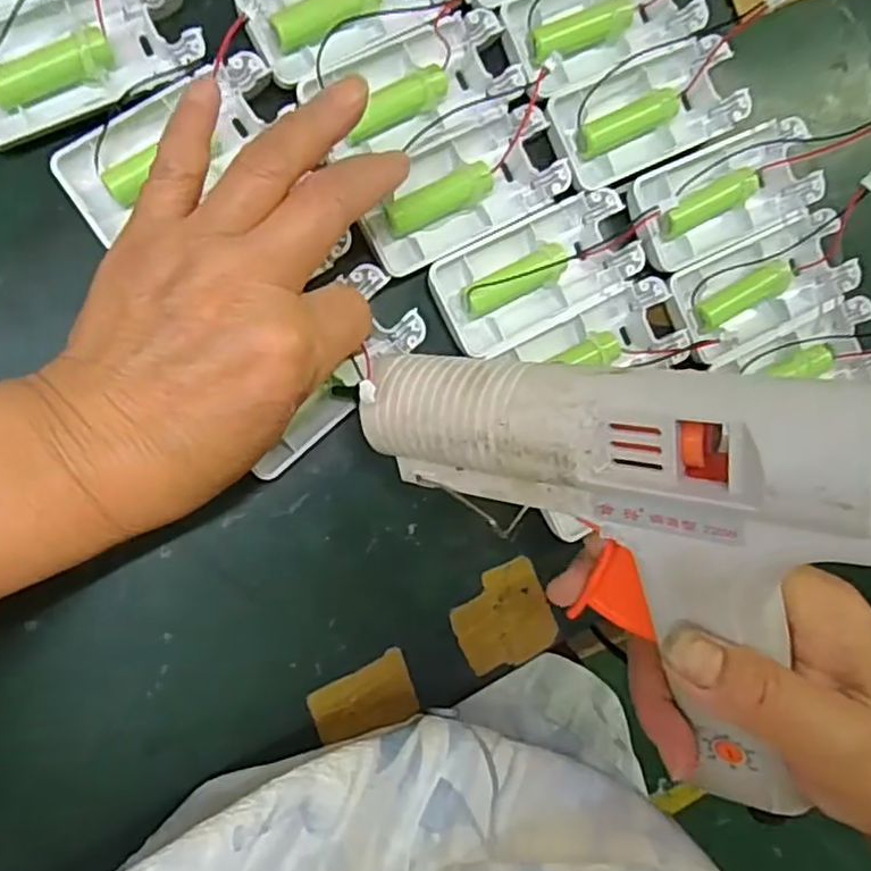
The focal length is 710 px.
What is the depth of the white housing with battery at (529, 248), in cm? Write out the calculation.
Endpoints: (451, 334), (637, 241)
Real span: about 9.3 cm
Span in pixels = sqrt((637 - 451)^2 + (334 - 241)^2) = 208 px
Depth = focal length * real span / span in pixels = 710 * 9.3 / 208 = 31.7 cm
